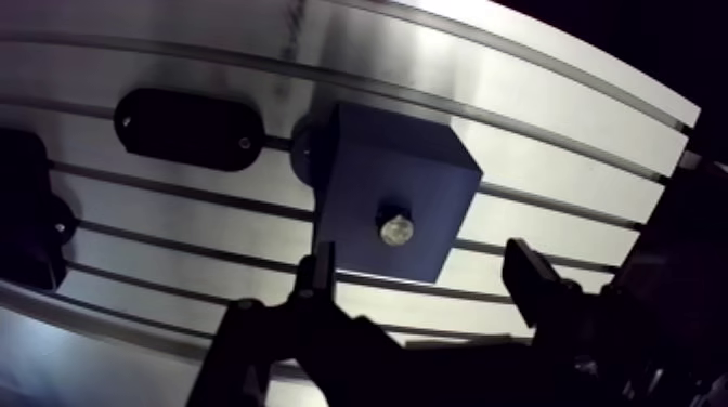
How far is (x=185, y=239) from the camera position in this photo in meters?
0.302

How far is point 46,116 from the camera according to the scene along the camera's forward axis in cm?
24.4

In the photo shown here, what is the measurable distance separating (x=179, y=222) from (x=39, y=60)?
16.5 centimetres

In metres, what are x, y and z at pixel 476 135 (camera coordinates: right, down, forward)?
(0.085, -0.048, 0.266)

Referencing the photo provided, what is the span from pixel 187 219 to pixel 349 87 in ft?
0.497

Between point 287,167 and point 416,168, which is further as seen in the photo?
point 287,167

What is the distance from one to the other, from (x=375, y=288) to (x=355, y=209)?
138 millimetres

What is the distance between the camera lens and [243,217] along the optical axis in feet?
0.964

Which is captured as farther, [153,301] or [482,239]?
[153,301]

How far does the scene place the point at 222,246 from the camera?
30.6 cm

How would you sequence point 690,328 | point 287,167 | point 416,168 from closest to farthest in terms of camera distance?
point 416,168 → point 287,167 → point 690,328

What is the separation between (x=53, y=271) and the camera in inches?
11.82

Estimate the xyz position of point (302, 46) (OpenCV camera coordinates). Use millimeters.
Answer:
(-27, -96, 233)

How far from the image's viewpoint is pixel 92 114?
0.250 m

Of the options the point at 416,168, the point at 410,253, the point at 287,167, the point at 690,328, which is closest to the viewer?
the point at 416,168

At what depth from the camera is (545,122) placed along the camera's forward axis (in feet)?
0.857

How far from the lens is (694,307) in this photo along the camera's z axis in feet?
5.898

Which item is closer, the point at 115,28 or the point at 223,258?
the point at 115,28

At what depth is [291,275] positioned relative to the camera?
0.324 meters

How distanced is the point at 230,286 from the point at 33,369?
33.5 cm

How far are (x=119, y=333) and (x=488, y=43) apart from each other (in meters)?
0.406

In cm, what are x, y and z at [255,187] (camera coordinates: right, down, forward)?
(-6.4, -1.4, 28.2)

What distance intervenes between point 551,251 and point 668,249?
1.919 metres
